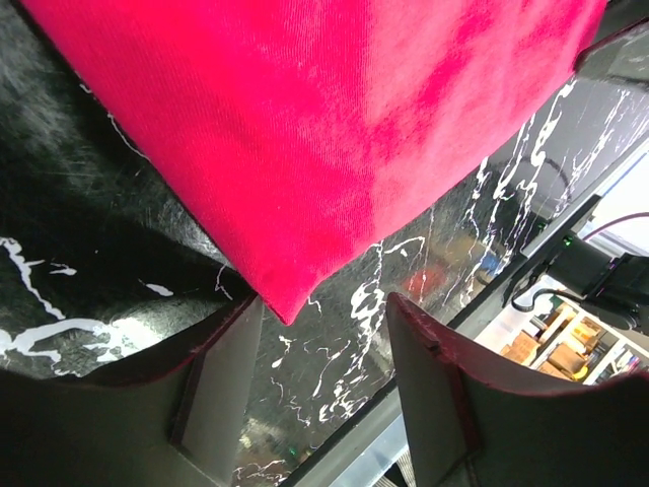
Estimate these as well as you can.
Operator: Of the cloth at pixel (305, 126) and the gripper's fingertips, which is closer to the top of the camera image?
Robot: The cloth at pixel (305, 126).
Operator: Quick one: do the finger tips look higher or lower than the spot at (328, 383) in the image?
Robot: Higher.
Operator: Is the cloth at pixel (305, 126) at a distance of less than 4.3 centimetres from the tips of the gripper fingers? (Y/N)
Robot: N.
